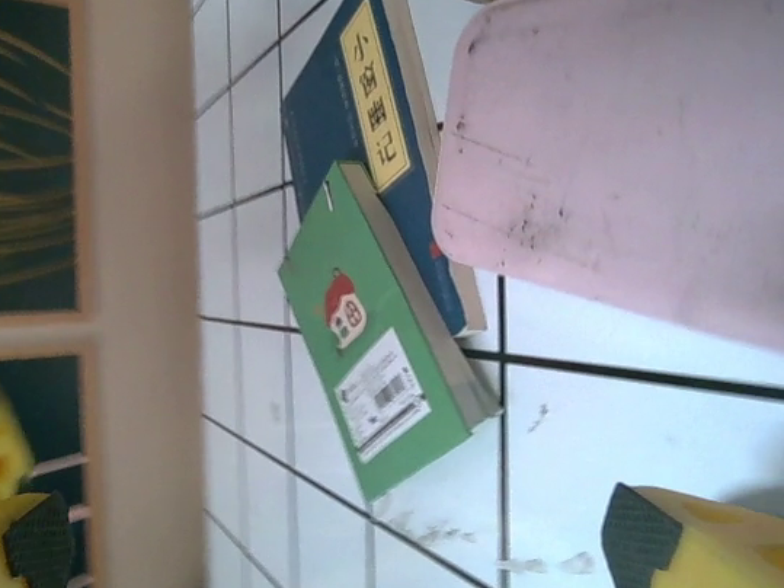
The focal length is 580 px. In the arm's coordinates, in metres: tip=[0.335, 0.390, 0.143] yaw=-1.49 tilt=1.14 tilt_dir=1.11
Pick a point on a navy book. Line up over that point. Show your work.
Navy book: at (361, 141)
Going straight down, the gripper lands at: (756, 435)
Offset right in the image ≈ -0.165 m
Offset up in the image ≈ 0.125 m
Image right, in the arm's axes = (cos(yaw), sin(yaw)) = (cos(-1.49), sin(-1.49)) = (0.081, -0.997)
Image up, in the arm's axes = (-sin(yaw), cos(yaw)) = (0.997, 0.081)
Move = offset right * image right + offset up * image up = -0.165 * (0.081, -0.997) + 0.125 * (0.997, 0.081) = (0.111, 0.175) m
New position = tip + move = (0.335, 0.390) + (0.111, 0.175) = (0.446, 0.565) m
Distance to move = sqrt(0.111^2 + 0.175^2) = 0.207 m
Already lined up (within 0.02 m)? 0.207 >= 0.02, so no
